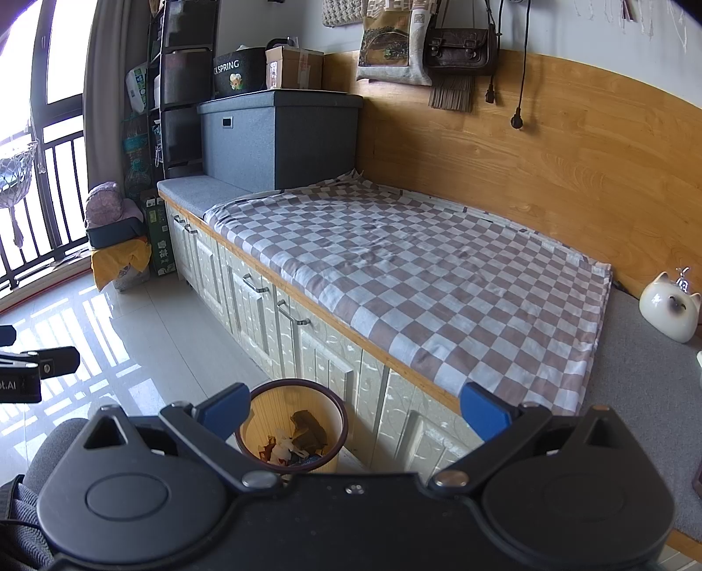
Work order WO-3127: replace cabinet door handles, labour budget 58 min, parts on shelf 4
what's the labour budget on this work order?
58 min

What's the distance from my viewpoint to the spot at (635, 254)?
60 cm

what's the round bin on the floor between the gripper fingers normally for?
It's used for collecting trash.

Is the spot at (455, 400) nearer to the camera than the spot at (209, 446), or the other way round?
the spot at (209, 446)

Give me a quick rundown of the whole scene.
A room with a long raised platform along a wood-panelled wall, partly covered by a patterned cloth, with cabinet doors below it. Bags hang on the wall, storage boxes sit at the far end, and a bright window with a railing is on the left. A gripper is in the foreground, with an open bin on the tiled floor just past it.

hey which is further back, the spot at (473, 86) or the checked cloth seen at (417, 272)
the spot at (473, 86)

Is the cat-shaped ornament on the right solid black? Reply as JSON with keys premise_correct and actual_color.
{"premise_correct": false, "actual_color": "white"}

